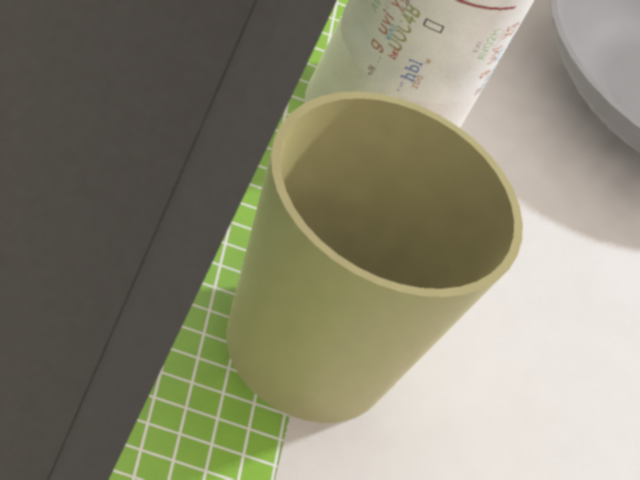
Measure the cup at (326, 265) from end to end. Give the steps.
True size ~ 10.8 cm
Opposite edges: (232, 362), (460, 129)
Apparent size = sqrt((460 - 232)**2 + (362 - 129)**2) = 326 px
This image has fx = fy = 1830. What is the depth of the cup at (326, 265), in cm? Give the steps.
Depth = focal length * true size / apparent size = 1830 * 10.8 / 326 = 60.6 cm
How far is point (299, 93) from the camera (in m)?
0.710
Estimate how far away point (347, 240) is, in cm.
62.7
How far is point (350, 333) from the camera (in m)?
0.559
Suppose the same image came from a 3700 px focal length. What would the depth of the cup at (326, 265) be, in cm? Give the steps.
Depth = focal length * true size / apparent size = 3700 * 10.8 / 326 = 122.6 cm
